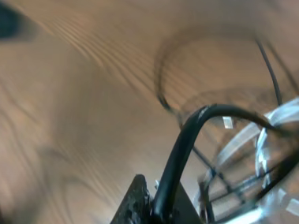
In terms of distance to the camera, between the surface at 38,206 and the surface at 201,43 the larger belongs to the surface at 38,206.
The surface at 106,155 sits 458 mm from the camera.
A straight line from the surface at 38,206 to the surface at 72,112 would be 195 mm long.
